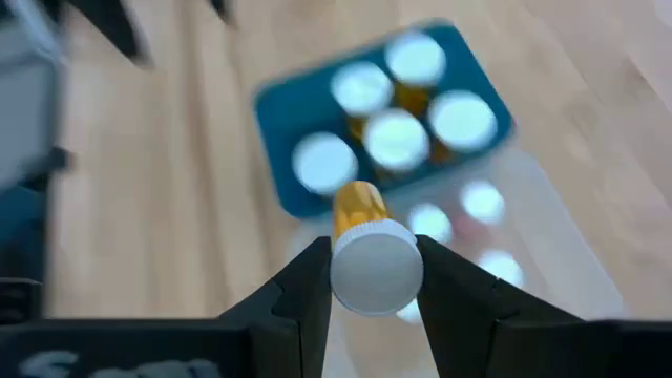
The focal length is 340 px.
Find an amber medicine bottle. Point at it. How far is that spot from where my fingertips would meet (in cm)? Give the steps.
Where the fingertips would meet: at (370, 248), depth ≈ 10.9 cm
Amber medicine bottle: at (370, 252), depth ≈ 8.9 cm
Ahead = object depth - fingertip depth = 8.9 - 10.9 = -2.0 cm
Right of the fingertips ≈ -0.2 cm
Down from the fingertips ≈ -0.2 cm
Distance = sqrt(ahead^2 + right^2 + down^2) = sqrt((-2.0)^2 + (-0.2)^2 + (-0.2)^2) = 2.0 cm
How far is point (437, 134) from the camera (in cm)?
25.1
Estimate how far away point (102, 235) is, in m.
0.345
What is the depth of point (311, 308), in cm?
6.8
